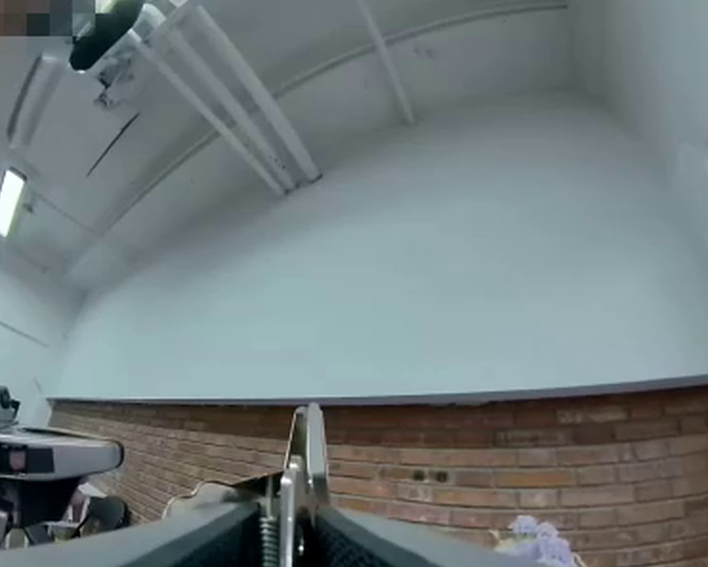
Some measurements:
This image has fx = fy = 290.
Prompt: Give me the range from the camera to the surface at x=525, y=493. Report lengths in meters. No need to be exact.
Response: 0.65 m

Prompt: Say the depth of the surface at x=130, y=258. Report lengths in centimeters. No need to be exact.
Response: 276 cm

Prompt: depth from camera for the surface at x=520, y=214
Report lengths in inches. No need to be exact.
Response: 44 in

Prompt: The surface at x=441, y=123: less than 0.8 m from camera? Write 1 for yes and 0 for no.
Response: 0

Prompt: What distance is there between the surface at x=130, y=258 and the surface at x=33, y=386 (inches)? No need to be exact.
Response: 90 in

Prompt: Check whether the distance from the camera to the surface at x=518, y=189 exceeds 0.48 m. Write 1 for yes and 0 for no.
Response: 1

